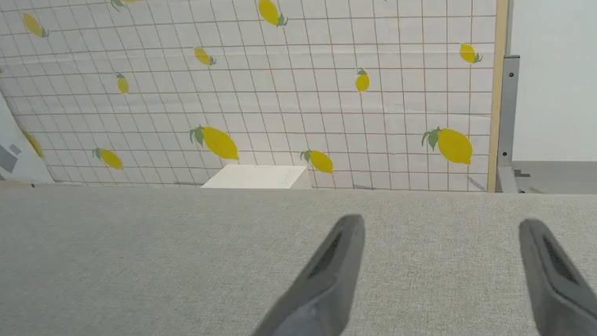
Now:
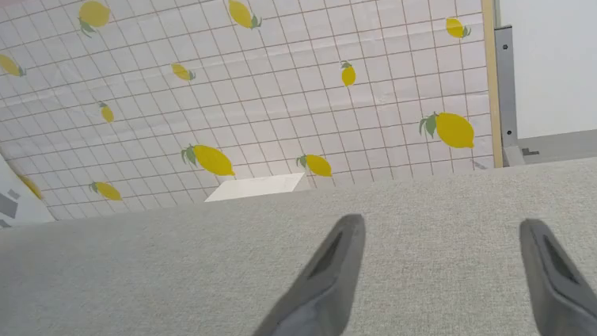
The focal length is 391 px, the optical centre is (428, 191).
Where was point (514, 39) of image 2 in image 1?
[520, 68]
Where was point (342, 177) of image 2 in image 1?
[342, 176]
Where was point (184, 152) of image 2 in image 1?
[192, 132]
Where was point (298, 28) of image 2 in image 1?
[322, 32]
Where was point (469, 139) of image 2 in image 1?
[467, 156]
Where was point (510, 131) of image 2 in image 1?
[505, 153]
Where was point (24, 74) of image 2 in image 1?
[47, 35]
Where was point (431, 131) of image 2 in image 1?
[432, 144]
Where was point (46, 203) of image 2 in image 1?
[46, 162]
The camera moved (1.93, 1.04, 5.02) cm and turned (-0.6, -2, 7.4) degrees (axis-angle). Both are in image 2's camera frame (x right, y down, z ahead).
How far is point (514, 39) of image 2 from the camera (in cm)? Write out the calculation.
Match in image 1: (520, 68)
Lens distortion: small
Corrected for the turn = (520, 68) rotated by (0.6, 2, -7.4) degrees = (518, 51)
Parallax in y = 51 - 39 = 12 px
Pixels from centre = 51 - 191 = -140 px
Depth = (focal length * move down - pixels from centre * move ahead) / parallax = (391 * 1.04 - (-140) * 5.02) / 12 = (406.64 - (-702.8)) / 12 = 1109.44 / 12 = 92.5 cm
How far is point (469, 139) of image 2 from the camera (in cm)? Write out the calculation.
Match in image 1: (467, 156)
Lens distortion: small
Corrected for the turn = (467, 156) rotated by (0.6, 2, -7.4) degrees = (476, 146)
Parallax in x = 476 - 469 = 7 px, too small to triangulate
Estimated depth: about 86.7 cm
